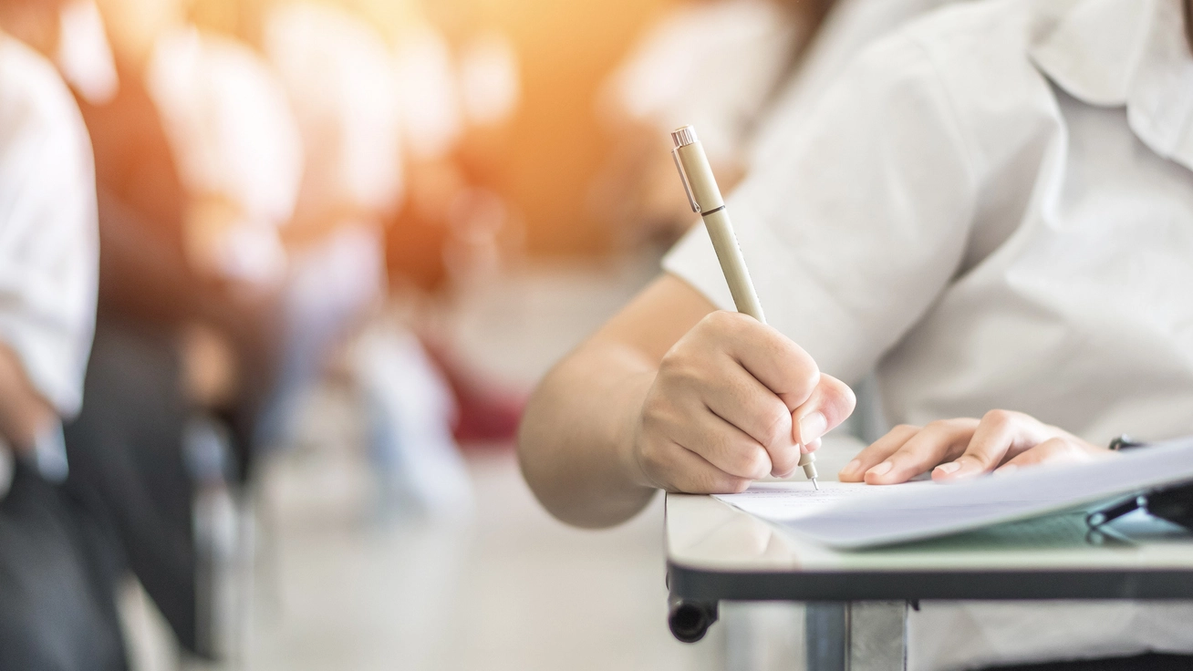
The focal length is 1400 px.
The depth of the pen at 721,237 is 457 mm.
